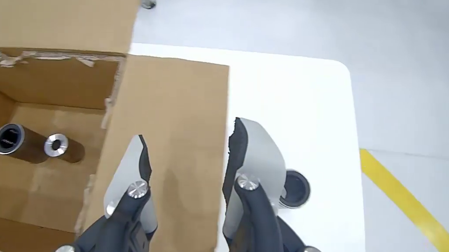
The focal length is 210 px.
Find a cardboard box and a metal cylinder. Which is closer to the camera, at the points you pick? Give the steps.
Cardboard box: at (34, 49), depth ≈ 25.0 cm
Metal cylinder: at (15, 140), depth ≈ 33.2 cm
Depths: 25.0 < 33.2
Closer to the camera: cardboard box
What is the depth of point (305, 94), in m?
0.386
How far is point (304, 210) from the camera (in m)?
0.322
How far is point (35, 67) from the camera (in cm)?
27.7
